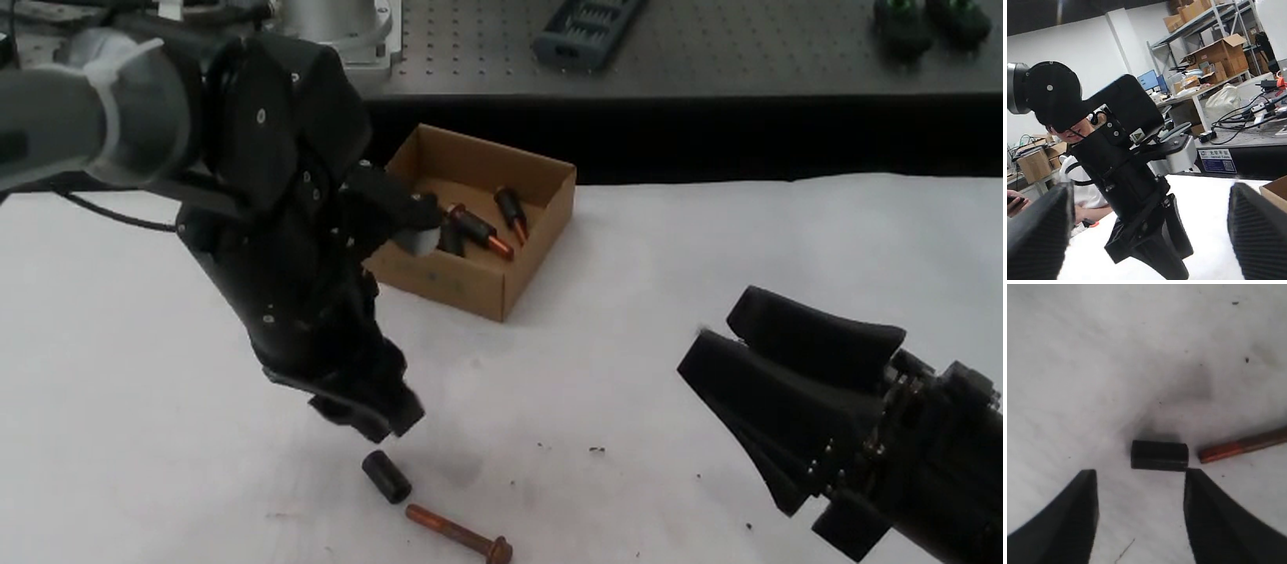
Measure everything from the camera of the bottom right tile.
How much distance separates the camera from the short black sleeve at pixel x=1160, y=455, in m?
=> Approximately 0.175 m.
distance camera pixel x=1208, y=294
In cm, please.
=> Around 18.2 cm.
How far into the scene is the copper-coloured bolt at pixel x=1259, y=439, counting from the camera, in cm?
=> The depth is 18.9 cm.
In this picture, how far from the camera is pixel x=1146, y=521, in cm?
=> 19.7 cm, roughly.
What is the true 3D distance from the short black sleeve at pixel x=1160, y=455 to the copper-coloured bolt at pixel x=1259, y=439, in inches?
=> About 2.6 in, straight-line.
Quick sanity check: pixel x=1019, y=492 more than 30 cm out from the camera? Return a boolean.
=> False
